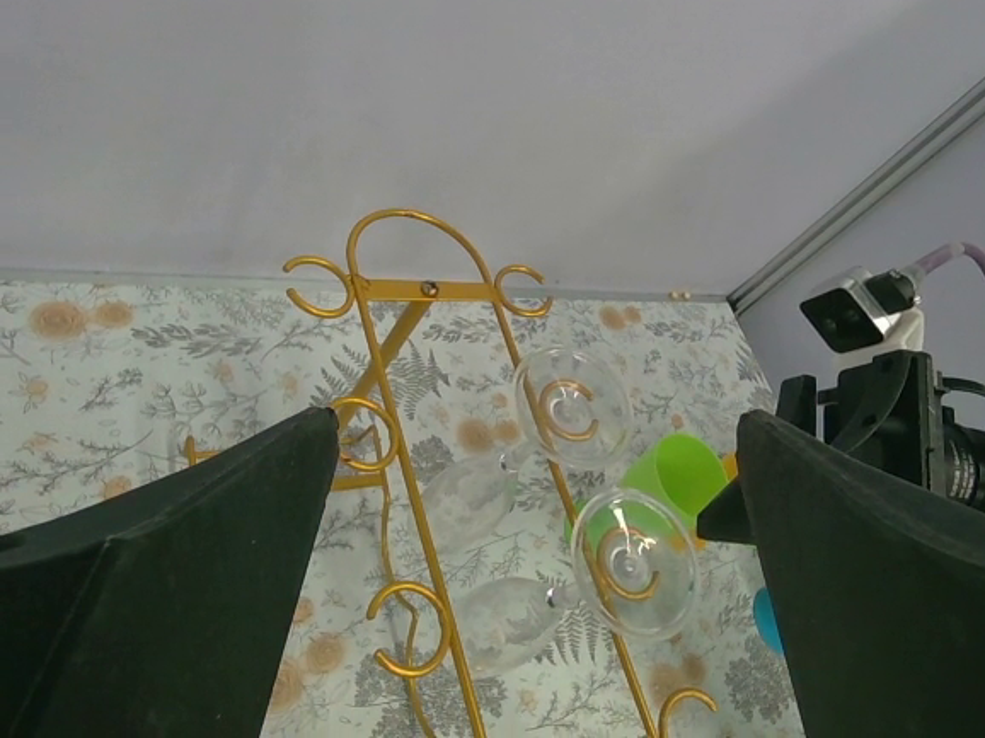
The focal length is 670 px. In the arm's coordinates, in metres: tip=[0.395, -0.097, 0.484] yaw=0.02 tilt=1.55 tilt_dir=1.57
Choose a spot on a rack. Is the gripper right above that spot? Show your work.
Rack: at (418, 295)
Where the gripper would land: (224, 720)
Error right in the picture ≈ 0.005 m
Error up in the picture ≈ 0.146 m
Picture right, in the arm's axes = (cos(yaw), sin(yaw)) = (cos(0.02), sin(0.02)) = (1.000, 0.020)
Picture up, in the arm's axes = (-sin(yaw), cos(yaw)) = (-0.020, 1.000)
Move = error right * picture right + error up * picture up = 0.005 * (1.000, 0.020) + 0.146 * (-0.020, 1.000) = (0.002, 0.146) m
New position = tip + move = (0.395, -0.097) + (0.002, 0.146) = (0.397, 0.049) m
Distance to move = sqrt(0.002^2 + 0.146^2) = 0.146 m
Lined up (within 0.02 m)? 0.146 >= 0.02, so no
